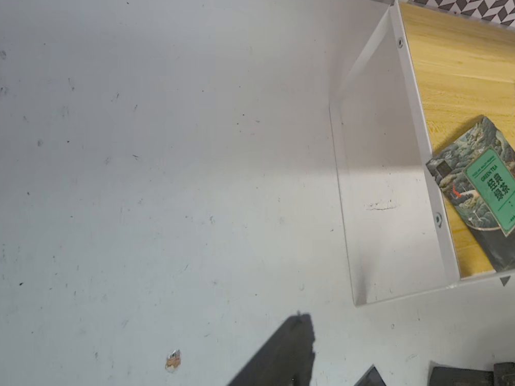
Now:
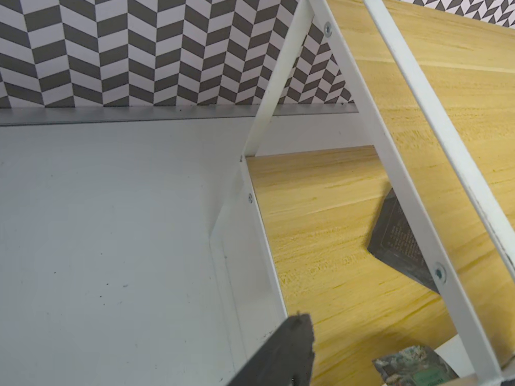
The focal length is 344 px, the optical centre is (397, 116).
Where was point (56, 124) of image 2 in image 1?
out of view
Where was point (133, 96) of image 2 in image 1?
out of view
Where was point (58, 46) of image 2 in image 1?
out of view
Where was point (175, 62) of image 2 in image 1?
out of view
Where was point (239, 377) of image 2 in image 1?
on the gripper
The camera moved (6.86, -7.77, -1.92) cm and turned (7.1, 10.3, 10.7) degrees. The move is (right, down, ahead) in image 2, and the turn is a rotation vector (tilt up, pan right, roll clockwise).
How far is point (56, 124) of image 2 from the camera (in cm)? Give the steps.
In image 1: out of view, so can't triangulate
Depth by eye ≈ 38.5 cm
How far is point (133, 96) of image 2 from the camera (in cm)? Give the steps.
In image 1: out of view, so can't triangulate
Depth by eye ≈ 42.8 cm
